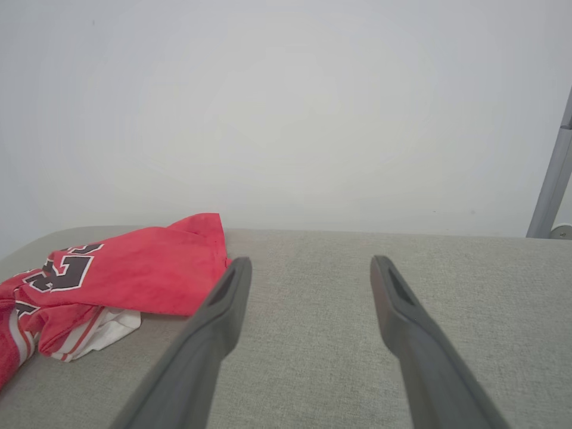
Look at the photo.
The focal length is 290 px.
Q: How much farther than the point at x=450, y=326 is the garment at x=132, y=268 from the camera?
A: 52mm.
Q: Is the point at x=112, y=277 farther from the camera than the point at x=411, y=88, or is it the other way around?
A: The point at x=411, y=88.
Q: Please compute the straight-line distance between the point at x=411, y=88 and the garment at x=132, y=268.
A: 466mm.
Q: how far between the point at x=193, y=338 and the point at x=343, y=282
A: 280mm.
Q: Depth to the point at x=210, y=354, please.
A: 74mm.
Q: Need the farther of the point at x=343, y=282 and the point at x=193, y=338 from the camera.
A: The point at x=343, y=282.
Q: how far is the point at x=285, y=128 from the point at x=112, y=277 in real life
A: 373mm.
